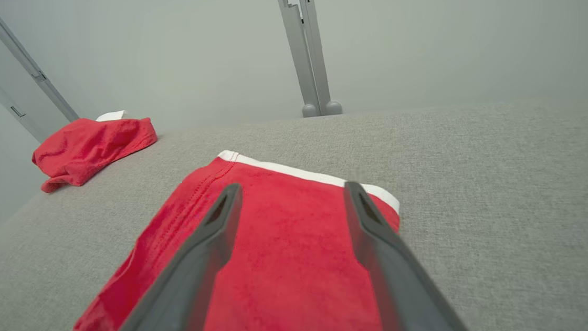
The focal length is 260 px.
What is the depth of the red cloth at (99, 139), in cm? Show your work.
Physical size: about 18.4 cm
Endpoints: (44, 172), (135, 119)
Size in pixels = sqrt((135 - 44)^2 + (172 - 119)^2) = 105 px
Depth = focal length * physical size / size in pixels = 260 * 18.4 / 105 = 45.6 cm
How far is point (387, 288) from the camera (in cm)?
6.7
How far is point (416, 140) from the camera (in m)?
0.269
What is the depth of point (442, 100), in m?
0.575
